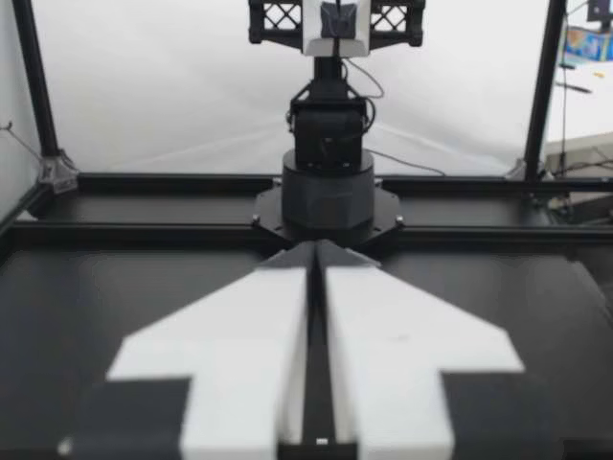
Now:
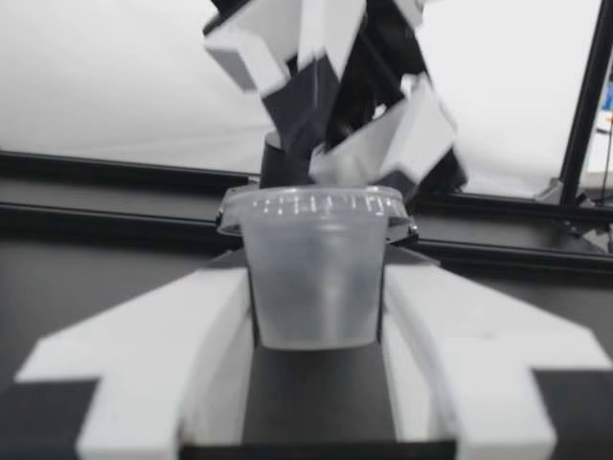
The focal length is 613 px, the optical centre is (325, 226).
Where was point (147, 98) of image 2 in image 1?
[184, 113]
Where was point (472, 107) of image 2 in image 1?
[453, 98]
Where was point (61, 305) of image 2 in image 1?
[152, 302]
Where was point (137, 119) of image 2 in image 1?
[178, 131]
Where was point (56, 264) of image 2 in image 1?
[142, 271]
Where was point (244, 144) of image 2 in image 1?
[267, 140]
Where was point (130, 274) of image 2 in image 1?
[195, 274]
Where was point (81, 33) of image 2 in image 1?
[128, 69]
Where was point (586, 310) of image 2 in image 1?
[527, 275]
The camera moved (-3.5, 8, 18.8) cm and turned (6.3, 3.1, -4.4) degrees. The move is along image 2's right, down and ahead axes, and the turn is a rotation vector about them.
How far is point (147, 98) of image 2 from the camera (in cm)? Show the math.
Same point in image 1: (184, 113)
Lens distortion: small
Without the rotation = (184, 113) rotated by (-6.3, -3.1, 4.4) degrees = (158, 169)
Disparity in y = 169 - 98 = 71 px
Pixels from centre = 169 - 226 = -57 px
Depth = (focal length * move down - pixels from centre * move ahead) / disparity = (613 * 8 - (-57) * 18.8) / 71 = (4904 - (-1071.6)) / 71 = 5975.6 / 71 = 84.2 cm
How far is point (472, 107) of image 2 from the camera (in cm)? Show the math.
Same point in image 1: (453, 98)
Lens distortion: small
Without the rotation = (453, 98) rotated by (-6.3, -3.1, 4.4) degrees = (424, 177)
Disparity in y = 177 - 107 = 70 px
Pixels from centre = 177 - 226 = -49 px
Depth = (focal length * move down - pixels from centre * move ahead) / disparity = (613 * 8 - (-49) * 18.8) / 70 = (4904 - (-921.2)) / 70 = 5825.2 / 70 = 83.2 cm
